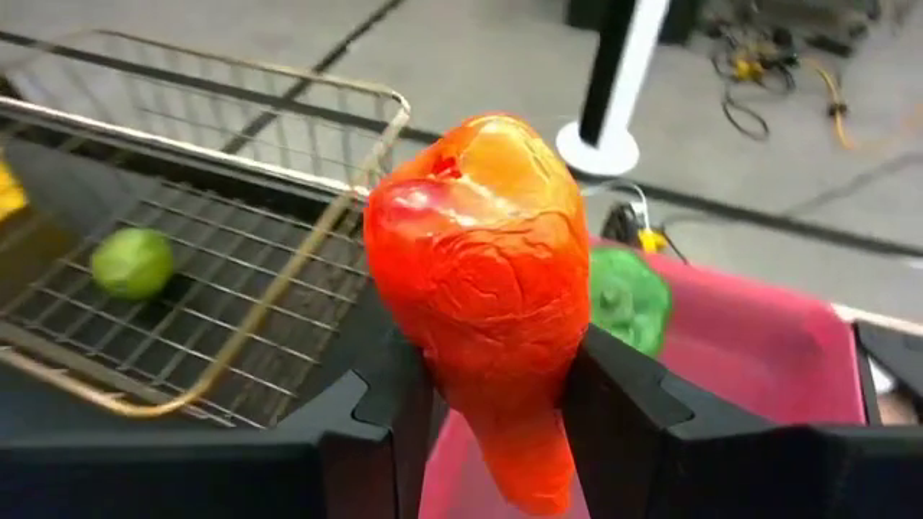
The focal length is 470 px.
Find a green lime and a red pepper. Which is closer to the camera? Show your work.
Green lime: at (133, 257), depth ≈ 31.8 cm
Red pepper: at (479, 240), depth ≈ 7.4 cm
Compare the depths: 7.4 < 31.8
Closer to the camera: red pepper
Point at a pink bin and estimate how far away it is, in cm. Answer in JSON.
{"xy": [760, 346], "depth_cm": 29.9}
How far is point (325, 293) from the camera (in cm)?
34.9
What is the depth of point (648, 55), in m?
1.47
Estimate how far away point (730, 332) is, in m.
0.30
